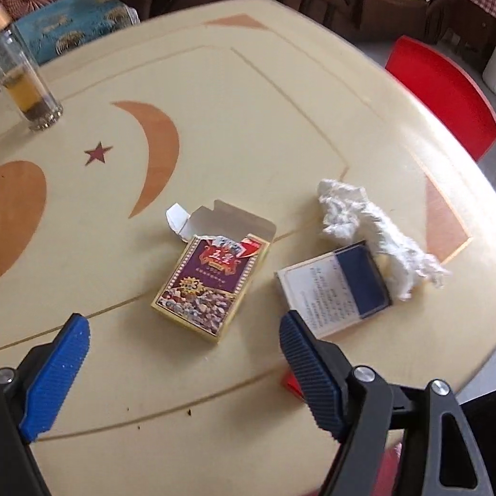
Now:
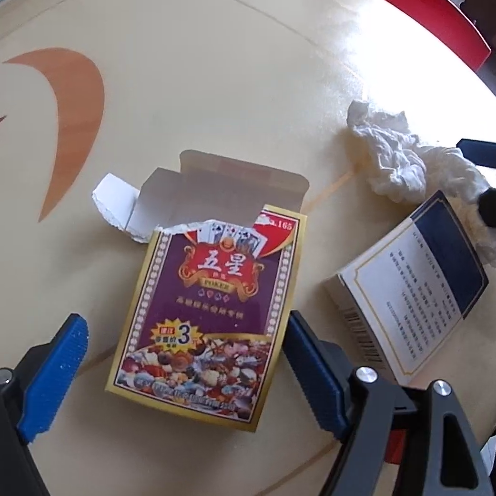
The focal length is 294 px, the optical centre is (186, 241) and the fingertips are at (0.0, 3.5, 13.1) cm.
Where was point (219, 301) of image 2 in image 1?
[215, 273]
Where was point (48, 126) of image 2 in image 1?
[141, 164]
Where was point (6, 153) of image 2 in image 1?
[111, 173]
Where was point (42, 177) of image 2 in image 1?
[132, 196]
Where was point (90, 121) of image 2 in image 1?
[167, 167]
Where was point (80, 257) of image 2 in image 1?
[147, 244]
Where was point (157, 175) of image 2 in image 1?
[201, 209]
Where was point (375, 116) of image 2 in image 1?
[338, 190]
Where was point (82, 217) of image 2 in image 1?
[153, 223]
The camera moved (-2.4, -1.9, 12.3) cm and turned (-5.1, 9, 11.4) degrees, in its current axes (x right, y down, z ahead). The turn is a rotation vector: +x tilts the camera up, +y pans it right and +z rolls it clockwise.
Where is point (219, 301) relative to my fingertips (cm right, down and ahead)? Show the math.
In image 1: (215, 273)
Lens distortion: small
With the camera's turn undone = (215, 273) rotated by (5.1, -9, -11.4) degrees = (172, 245)
Parallax in y = 245 - 301 = -56 px
Pixels from centre = 245 - 241 = 4 px
Depth = (focal length * move down - pixels from centre * move ahead) / parallax = (294 * (-1.9) - 4 * 12.3) / (-56) = (-558.6 - 49.2) / (-56) = -607.8 / (-56) = 10.9 cm
Right of the camera = (x - centre x) * depth / focal length = (219 - 186) * 10.9 / 294 = 1.2 cm
Down from the camera = (y - centre y) * depth / focal length = (301 - 241) * 10.9 / 294 = 2.2 cm
Offset = (right, down, depth) - fingertips = (1.2, 2.2, 10.9) - (0.0, 3.5, 13.1) = (1.2, -1.3, -2.2) cm
Between the fingers? maybe
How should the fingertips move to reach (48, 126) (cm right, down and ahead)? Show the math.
In image 1: (141, 164)
Lens distortion: too large to triangulate
Depth: about 16.8 cm
Right of the camera: about -9.2 cm
Down from the camera: about -7.6 cm
Offset = (right, down, depth) - fingertips = (-9.2, -7.6, 16.8) - (0.0, 3.5, 13.1) = (-9.2, -11.1, 3.7) cm
Between the fingers? no
